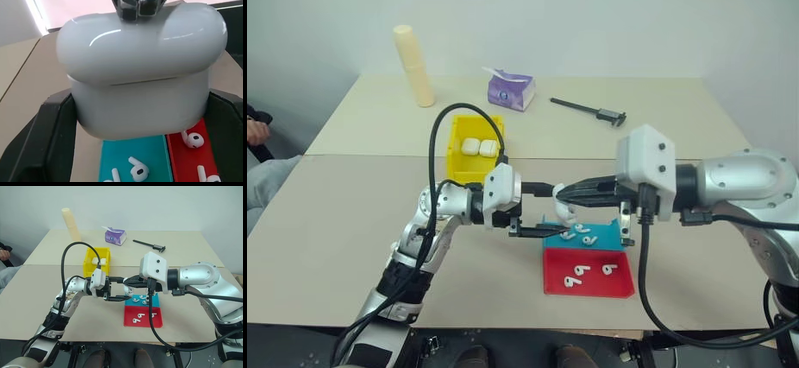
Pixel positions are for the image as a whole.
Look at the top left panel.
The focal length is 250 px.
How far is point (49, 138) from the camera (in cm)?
6.8
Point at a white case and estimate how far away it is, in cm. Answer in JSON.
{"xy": [141, 70], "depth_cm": 7.4}
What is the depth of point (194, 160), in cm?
22.8
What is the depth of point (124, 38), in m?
0.068
